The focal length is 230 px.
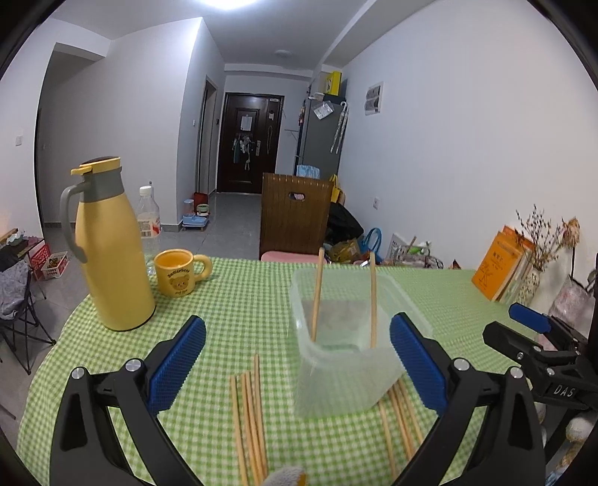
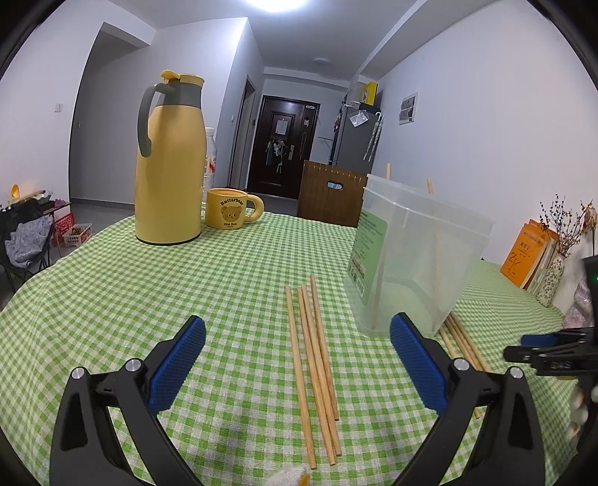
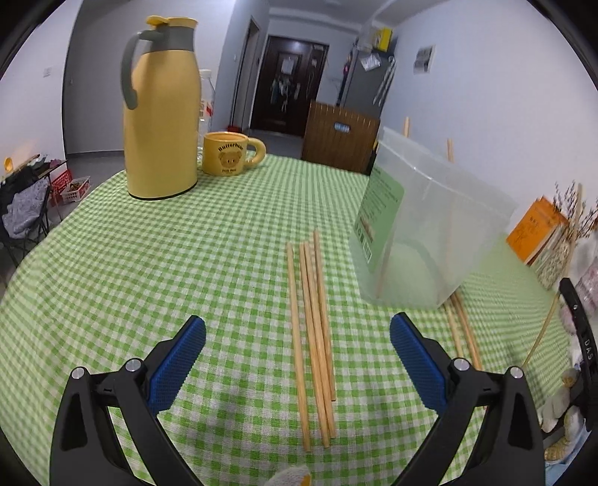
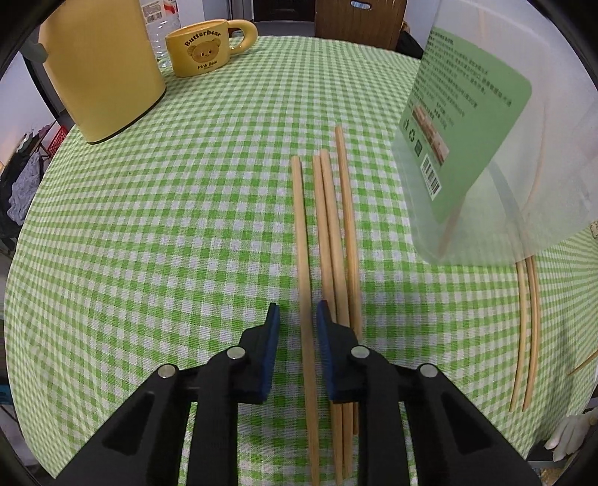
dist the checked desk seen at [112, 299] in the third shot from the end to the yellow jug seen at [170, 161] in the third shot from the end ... 0.23 m.
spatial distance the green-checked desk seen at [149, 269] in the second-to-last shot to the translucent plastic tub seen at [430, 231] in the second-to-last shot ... 0.30 m.
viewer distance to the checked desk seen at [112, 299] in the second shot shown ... 0.21 m.
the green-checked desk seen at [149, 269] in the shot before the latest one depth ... 0.22 m.
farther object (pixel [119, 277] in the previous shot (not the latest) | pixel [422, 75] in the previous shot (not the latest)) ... Pixel [422, 75] in the previous shot (not the latest).
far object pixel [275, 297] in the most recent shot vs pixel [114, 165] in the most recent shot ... Pixel [114, 165] in the most recent shot.
